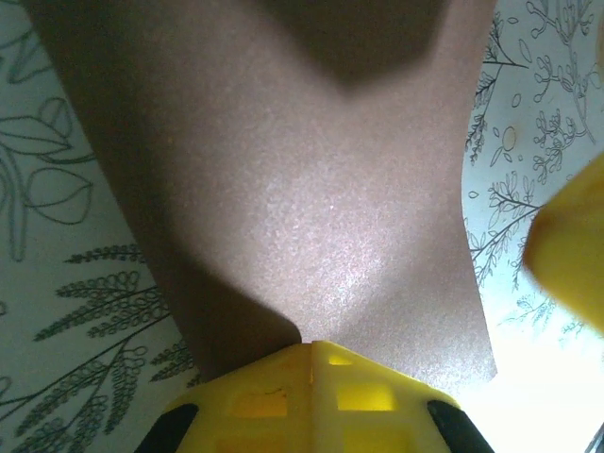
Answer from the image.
> How far away does the spot at (214, 23) sit from the point where this was shot?
Roughly 0.067 meters
> How far away does the spot at (484, 404) sit from the point where this was shot?
Roughly 0.155 meters
> How far away does the spot at (288, 47) sit from the point where this was shot?
Roughly 0.076 meters
> How far away does the spot at (70, 288) sit from the point where this was shot?
Roughly 0.062 meters
